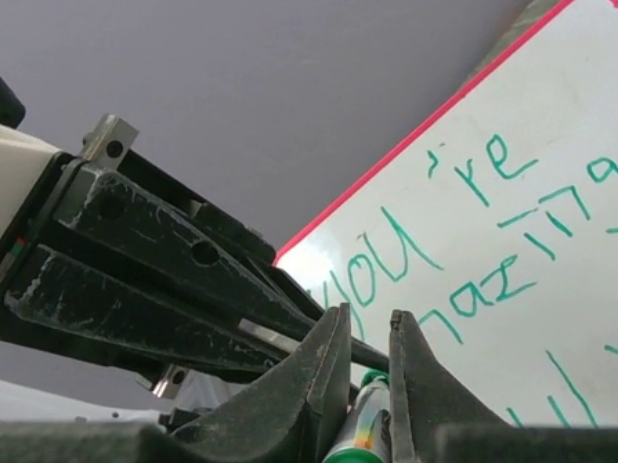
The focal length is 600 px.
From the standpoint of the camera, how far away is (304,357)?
0.11 m

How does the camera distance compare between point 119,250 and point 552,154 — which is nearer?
point 119,250

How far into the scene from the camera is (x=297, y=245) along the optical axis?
50.7 centimetres

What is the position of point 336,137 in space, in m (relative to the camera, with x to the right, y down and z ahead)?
(0.040, -0.126, 0.815)

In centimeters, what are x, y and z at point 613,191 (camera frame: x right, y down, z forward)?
(20.5, -2.7, 38.1)

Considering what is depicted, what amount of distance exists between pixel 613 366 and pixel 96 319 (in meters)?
0.32

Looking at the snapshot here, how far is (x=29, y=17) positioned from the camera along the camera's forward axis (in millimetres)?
664

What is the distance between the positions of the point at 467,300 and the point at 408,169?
0.371 ft

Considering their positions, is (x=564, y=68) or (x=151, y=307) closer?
(x=151, y=307)

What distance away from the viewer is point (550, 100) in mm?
414

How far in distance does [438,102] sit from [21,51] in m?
0.51

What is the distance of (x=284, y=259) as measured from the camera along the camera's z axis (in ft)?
1.68

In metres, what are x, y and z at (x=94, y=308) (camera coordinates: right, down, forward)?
(-0.065, 0.024, 0.196)

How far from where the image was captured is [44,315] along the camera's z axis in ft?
0.62

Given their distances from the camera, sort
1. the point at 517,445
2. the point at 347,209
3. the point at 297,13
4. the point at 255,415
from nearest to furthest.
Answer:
the point at 517,445, the point at 255,415, the point at 347,209, the point at 297,13

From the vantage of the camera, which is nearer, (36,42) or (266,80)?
(36,42)

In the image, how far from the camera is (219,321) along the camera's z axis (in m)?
0.21

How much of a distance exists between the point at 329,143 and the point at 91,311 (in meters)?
0.64

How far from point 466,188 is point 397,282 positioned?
8.8cm

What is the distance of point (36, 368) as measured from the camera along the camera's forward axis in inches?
30.81

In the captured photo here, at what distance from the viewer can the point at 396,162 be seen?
47.1cm

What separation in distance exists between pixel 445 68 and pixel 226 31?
0.31 meters

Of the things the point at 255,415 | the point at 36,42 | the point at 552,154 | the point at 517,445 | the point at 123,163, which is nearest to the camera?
the point at 517,445
